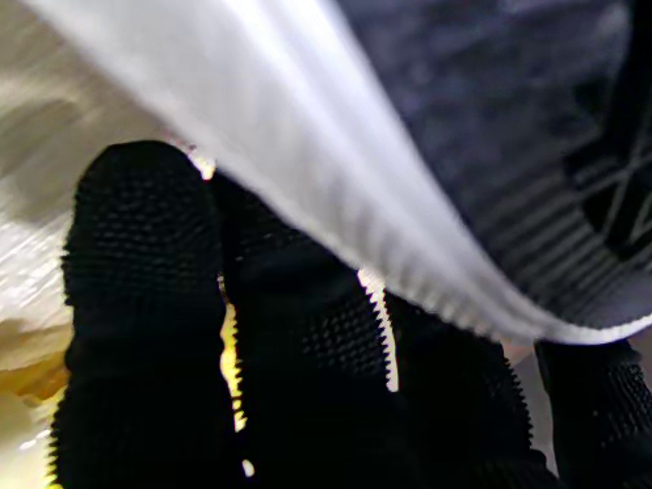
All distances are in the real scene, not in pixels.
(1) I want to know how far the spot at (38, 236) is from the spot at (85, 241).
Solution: Straight line: 1.7 in.
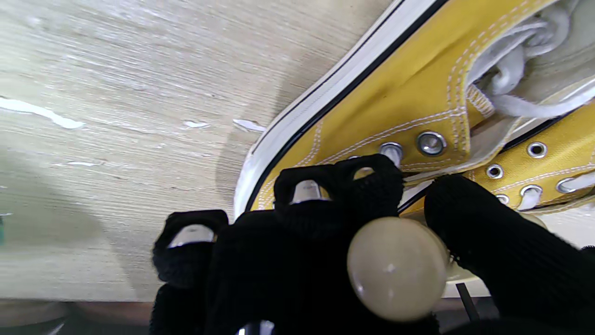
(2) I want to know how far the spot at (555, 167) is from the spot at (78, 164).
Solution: Straight line: 11.5 in.
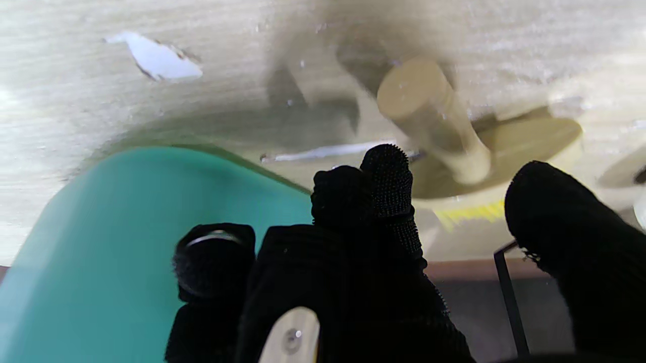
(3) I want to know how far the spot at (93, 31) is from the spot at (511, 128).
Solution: Straight line: 6.2 in.
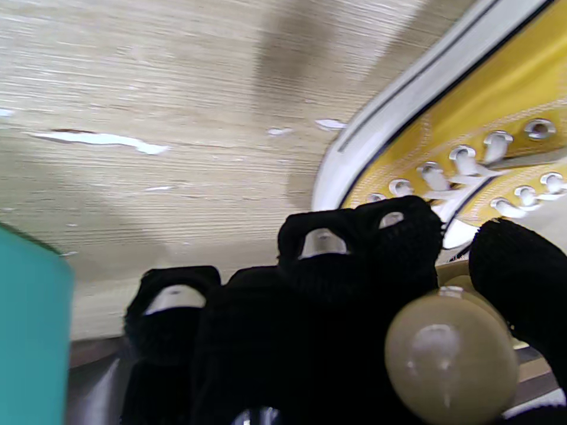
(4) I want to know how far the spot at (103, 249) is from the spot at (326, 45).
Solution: Straight line: 8.7 in.
